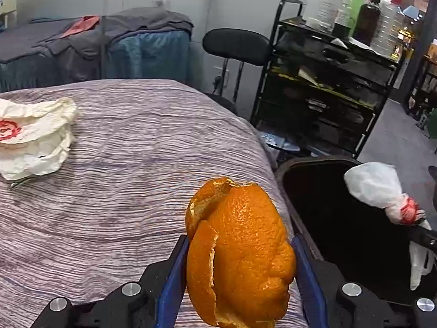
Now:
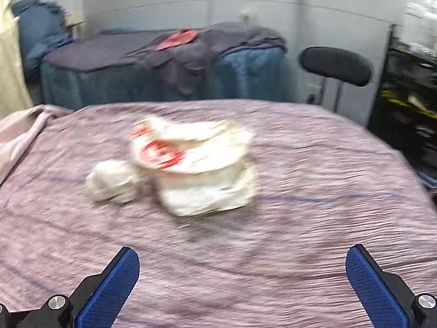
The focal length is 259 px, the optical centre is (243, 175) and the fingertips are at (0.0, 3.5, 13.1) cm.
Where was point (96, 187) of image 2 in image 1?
out of view
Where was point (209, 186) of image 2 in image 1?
[31, 155]
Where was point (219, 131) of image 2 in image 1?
[55, 107]
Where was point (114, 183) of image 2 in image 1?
out of view
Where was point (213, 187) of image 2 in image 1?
[33, 156]
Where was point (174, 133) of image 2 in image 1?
[16, 112]
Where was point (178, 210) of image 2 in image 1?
[4, 176]
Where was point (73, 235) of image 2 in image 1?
out of view
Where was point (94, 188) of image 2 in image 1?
out of view
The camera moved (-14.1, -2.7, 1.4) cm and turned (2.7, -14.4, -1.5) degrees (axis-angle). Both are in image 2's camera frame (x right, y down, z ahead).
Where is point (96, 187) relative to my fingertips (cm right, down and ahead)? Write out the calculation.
Match in image 1: out of view, so can't triangulate
Estimated depth ≈ 25.8 cm
Right of the camera ≈ -16.6 cm
Down from the camera ≈ 1.4 cm
Offset = (right, down, depth) - fingertips = (-16.6, 1.4, 25.8) - (0.0, 3.5, 13.1) = (-16.6, -2.1, 12.7) cm
Between the fingers? no
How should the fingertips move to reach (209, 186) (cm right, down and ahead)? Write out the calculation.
Match in image 1: (31, 155)
Lens distortion: too large to triangulate
Estimated depth ≈ 25.1 cm
Right of the camera = (x - centre x) · depth / focal length = (209 - 243) · 25.1 / 259 = -3.3 cm
Down from the camera = (y - centre y) · depth / focal length = (186 - 175) · 25.1 / 259 = 1.1 cm
Offset = (right, down, depth) - fingertips = (-3.3, 1.1, 25.1) - (0.0, 3.5, 13.1) = (-3.3, -2.4, 12.0) cm
Between the fingers? no
